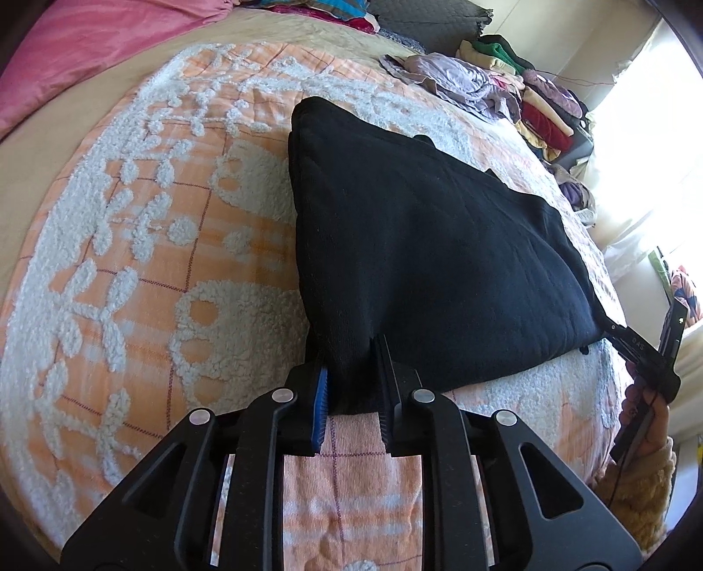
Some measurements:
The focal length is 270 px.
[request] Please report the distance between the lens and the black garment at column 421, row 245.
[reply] Depth: 16.5 cm.
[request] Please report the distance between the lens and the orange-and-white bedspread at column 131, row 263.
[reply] Depth: 11.7 cm.
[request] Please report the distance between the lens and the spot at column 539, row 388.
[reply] Depth: 17.7 cm.
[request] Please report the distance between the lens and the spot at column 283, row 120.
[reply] Depth: 22.9 cm.
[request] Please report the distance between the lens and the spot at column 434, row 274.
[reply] Depth: 15.9 cm.
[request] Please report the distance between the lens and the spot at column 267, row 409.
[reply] Depth: 7.0 cm.
